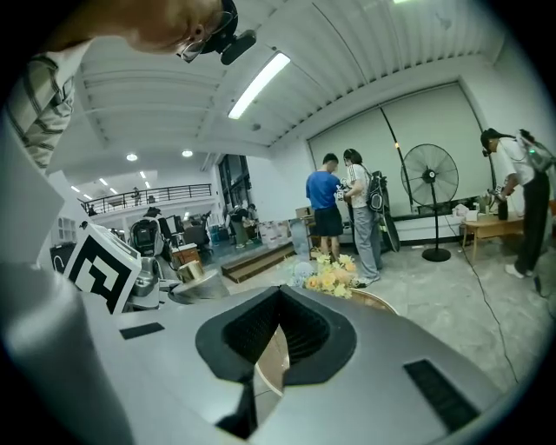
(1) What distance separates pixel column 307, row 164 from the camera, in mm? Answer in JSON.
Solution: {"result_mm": 2709}
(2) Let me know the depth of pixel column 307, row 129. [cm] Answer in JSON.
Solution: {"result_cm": 247.2}
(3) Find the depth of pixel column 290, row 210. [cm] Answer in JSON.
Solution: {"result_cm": 332.9}
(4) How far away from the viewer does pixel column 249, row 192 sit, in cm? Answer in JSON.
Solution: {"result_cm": 478.4}
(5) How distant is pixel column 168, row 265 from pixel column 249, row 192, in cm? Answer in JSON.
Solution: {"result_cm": 403.3}
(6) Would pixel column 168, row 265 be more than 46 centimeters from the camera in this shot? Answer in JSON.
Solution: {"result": true}
